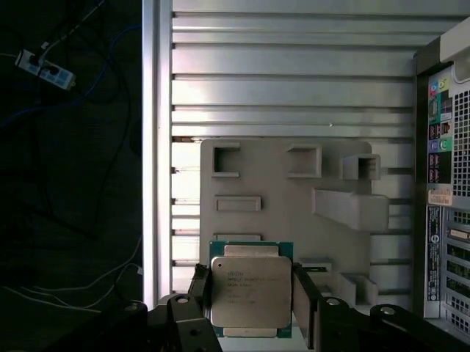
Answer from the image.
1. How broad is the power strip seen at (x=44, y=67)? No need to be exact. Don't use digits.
Seventy-four millimetres
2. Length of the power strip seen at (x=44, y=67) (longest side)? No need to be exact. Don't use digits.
Two hundred forty-one millimetres
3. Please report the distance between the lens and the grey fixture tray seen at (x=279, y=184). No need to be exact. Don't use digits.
Three hundred sixty-two millimetres
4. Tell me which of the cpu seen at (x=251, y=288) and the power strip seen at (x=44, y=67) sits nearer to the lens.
The cpu
